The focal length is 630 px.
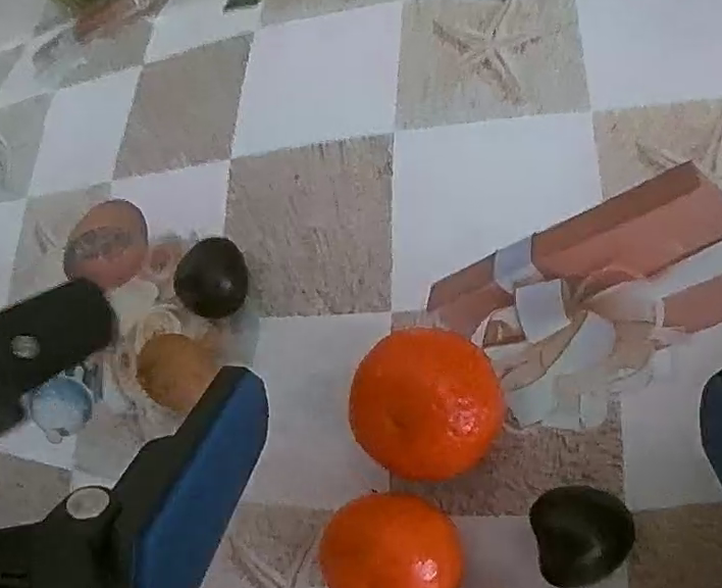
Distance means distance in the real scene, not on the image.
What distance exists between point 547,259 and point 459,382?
5.3cm

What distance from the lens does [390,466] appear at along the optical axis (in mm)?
157

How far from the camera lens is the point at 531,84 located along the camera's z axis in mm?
196

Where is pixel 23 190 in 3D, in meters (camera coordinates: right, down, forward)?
(-0.178, -0.046, 0.290)

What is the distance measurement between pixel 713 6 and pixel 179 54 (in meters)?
0.230

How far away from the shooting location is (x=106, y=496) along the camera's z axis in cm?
8.3

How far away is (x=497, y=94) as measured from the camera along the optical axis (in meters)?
0.199

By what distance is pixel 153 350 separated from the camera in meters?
0.197

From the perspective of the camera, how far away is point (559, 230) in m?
0.179

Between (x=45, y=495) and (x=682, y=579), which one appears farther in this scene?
(x=45, y=495)

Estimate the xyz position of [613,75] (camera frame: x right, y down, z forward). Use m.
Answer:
(0.082, -0.072, 0.185)

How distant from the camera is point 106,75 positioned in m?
0.289

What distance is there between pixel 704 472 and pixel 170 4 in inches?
12.19

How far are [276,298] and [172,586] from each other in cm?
13.7

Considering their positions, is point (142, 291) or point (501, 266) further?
point (142, 291)

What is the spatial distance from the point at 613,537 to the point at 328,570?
7.1 centimetres

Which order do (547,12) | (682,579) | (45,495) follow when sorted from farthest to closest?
1. (45,495)
2. (547,12)
3. (682,579)

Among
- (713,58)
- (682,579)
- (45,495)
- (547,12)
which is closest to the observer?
(682,579)

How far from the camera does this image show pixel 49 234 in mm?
271

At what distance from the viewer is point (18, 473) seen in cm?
24.0

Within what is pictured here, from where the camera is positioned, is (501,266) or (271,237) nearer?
(501,266)

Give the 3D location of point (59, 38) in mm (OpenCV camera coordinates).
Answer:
(-191, -145, 329)

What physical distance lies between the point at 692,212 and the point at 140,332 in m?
0.198
